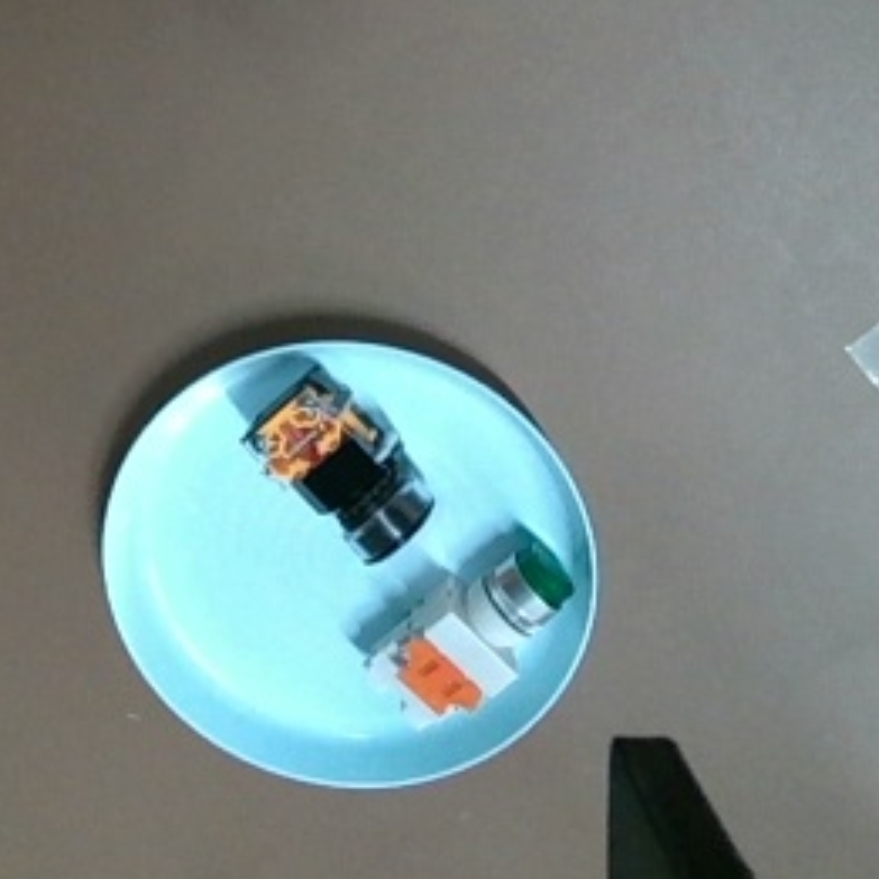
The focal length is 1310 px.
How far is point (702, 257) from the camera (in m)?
0.449
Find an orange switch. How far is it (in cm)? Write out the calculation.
Position in the image: (432, 681)
Endpoints: (404, 649), (464, 708)
Apparent size = sqrt((464 - 404)^2 + (708 - 649)^2) = 84 px
True size ≈ 3.2 cm
Distance = focal length * true size / apparent size = 1310 * 3.2 / 84 = 49.9 cm
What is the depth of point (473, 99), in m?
0.444
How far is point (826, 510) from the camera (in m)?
0.470
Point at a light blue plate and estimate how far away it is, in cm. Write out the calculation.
Position in the image: (247, 607)
Endpoints: (106, 565), (594, 565)
Apparent size = 594 - 106 = 488 px
True size ≈ 18.3 cm
Distance = focal length * true size / apparent size = 1310 * 18.3 / 488 = 49.1 cm
